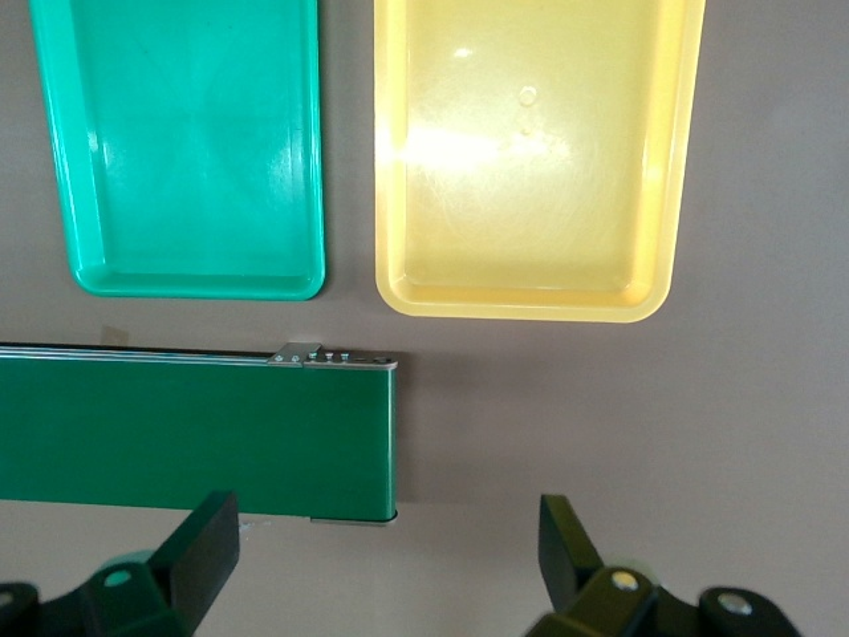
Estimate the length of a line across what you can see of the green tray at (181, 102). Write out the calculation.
Physical size ≈ 25.0 cm
Edge pixels: (53, 149), (320, 149)
Apparent size = 320 − 53 = 267 px
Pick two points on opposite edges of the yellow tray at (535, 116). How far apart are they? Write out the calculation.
Physical size ≈ 26.1 cm
Edge pixels: (377, 161), (683, 161)
Apparent size = 683 − 377 = 306 px
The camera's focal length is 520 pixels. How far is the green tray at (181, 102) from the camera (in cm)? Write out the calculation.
Distance from the camera = focal length × physical size / apparent size = 520 × 25.0 / 267 = 48.7 cm
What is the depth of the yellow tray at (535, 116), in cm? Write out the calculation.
Distance from the camera = focal length × physical size / apparent size = 520 × 26.1 / 306 = 44.4 cm
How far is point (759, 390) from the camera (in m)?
0.496
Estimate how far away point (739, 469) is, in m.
0.517
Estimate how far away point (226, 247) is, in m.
0.502
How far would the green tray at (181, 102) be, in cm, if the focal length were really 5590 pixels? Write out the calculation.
Distance from the camera = focal length × physical size / apparent size = 5590 × 25.0 / 267 = 523.4 cm
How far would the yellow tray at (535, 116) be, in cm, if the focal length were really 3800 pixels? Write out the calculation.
Distance from the camera = focal length × physical size / apparent size = 3800 × 26.1 / 306 = 324.1 cm
